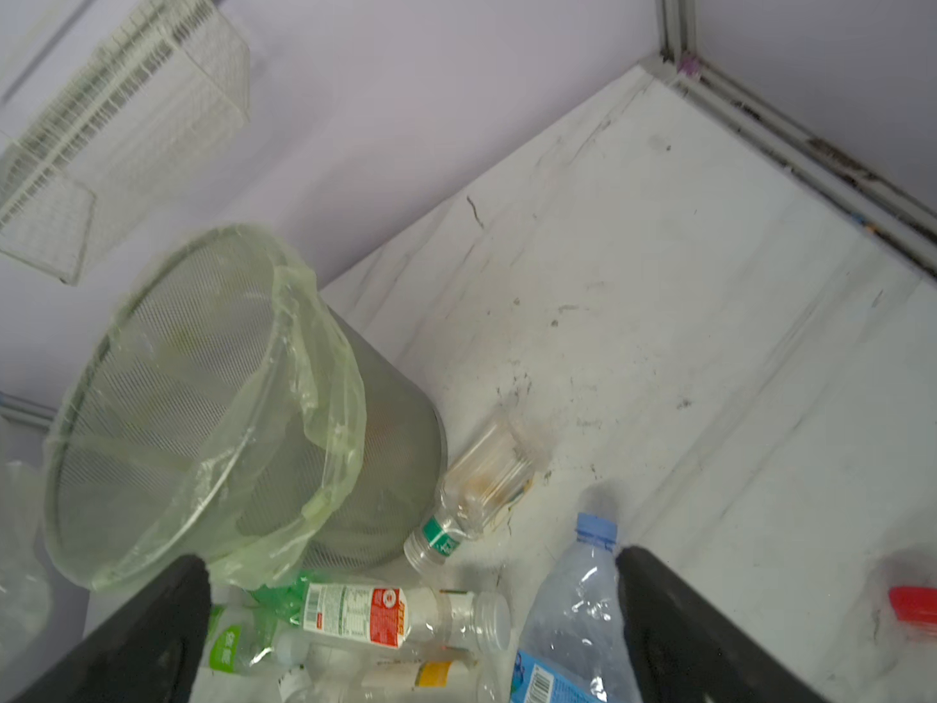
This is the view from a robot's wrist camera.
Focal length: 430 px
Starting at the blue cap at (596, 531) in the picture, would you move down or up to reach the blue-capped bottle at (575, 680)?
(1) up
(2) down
(2)
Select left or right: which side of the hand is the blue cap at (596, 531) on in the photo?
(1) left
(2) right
(2)
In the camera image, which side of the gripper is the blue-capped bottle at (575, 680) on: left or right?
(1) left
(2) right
(2)
